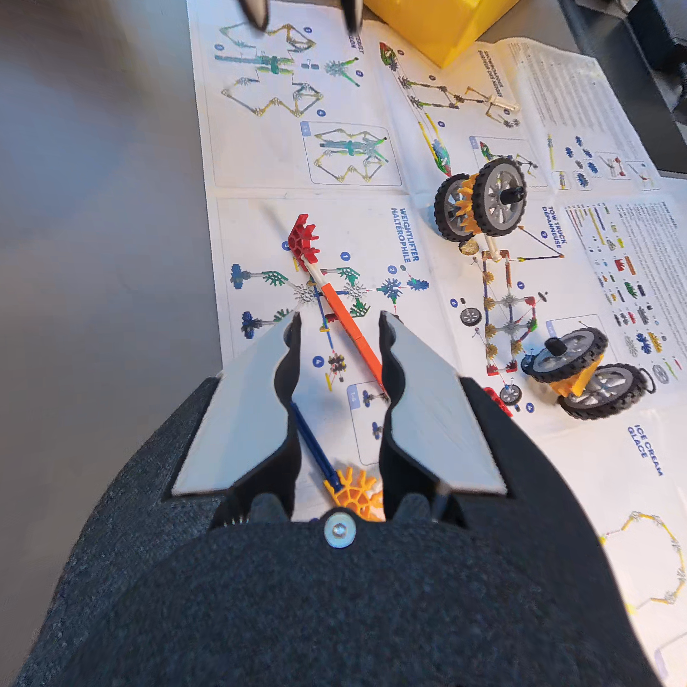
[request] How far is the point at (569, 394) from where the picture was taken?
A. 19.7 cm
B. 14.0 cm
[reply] A.
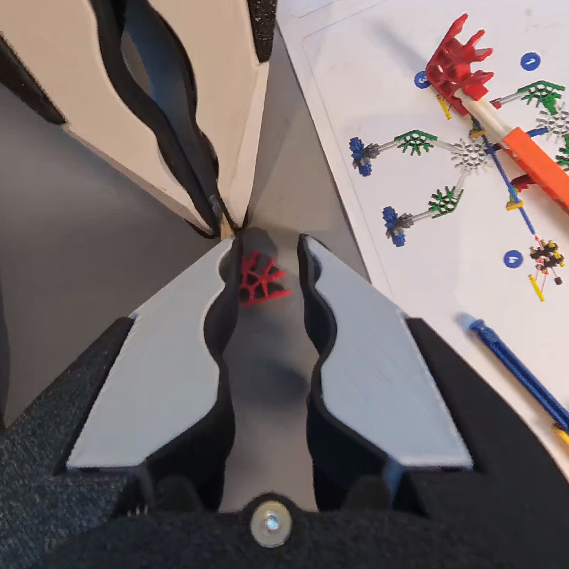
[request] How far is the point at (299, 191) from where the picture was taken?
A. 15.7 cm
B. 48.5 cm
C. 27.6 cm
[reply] A.
